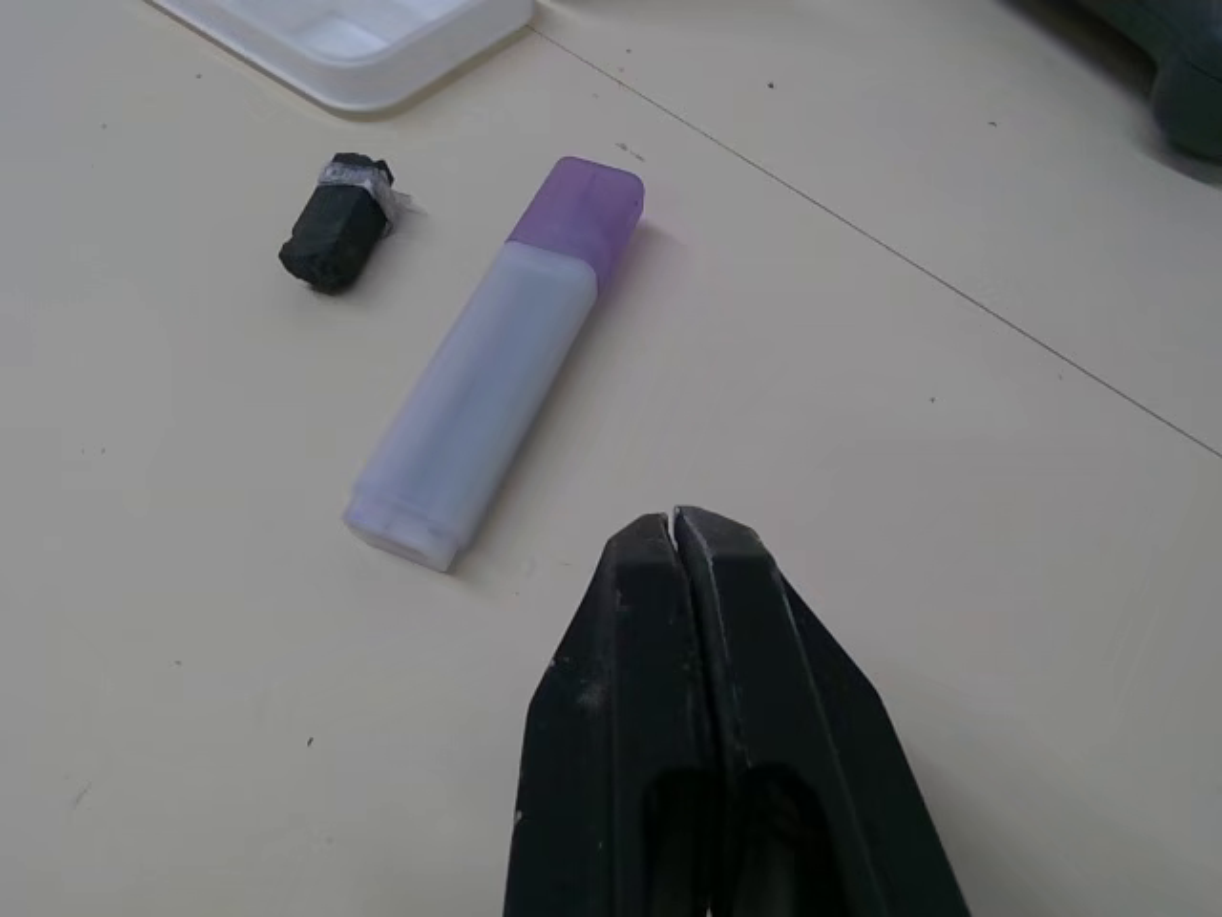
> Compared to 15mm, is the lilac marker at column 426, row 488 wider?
yes
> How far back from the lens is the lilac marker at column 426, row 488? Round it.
roughly 15cm
